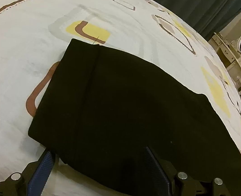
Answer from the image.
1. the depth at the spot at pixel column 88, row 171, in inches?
4.4 in.
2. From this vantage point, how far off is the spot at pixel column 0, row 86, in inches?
4.6 in.
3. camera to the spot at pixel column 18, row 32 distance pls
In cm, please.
17.1 cm.
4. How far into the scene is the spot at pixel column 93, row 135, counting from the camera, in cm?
13.2 cm.
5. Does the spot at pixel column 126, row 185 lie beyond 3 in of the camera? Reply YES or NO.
YES.
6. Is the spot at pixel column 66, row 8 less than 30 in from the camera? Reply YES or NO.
YES.
